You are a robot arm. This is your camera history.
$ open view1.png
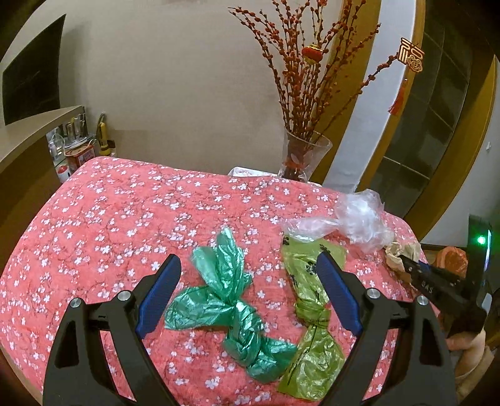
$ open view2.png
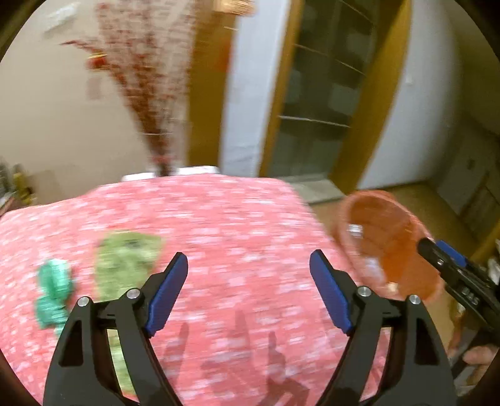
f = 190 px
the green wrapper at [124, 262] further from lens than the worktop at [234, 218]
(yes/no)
No.
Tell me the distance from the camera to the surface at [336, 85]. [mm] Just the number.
1117
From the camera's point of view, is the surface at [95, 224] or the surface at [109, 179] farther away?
surface at [109, 179]
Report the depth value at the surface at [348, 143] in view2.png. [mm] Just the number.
1443
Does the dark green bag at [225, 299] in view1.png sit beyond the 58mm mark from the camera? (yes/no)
Yes.
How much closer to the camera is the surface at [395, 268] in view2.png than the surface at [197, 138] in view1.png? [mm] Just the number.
452
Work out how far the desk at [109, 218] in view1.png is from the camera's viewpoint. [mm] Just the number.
196
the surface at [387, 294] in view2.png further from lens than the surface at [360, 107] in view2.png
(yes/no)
No.
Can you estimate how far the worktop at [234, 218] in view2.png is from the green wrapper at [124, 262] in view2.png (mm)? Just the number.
160
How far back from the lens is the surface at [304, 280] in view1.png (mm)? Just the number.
174
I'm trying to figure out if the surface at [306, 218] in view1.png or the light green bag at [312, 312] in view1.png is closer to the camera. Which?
light green bag at [312, 312] in view1.png
